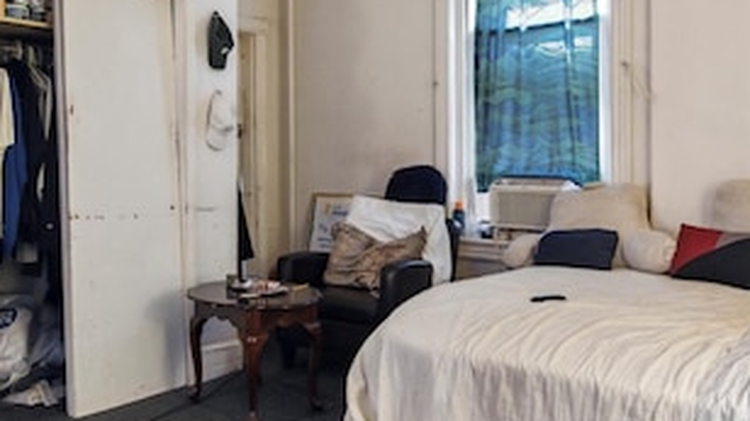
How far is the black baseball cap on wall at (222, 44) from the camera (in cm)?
375.6
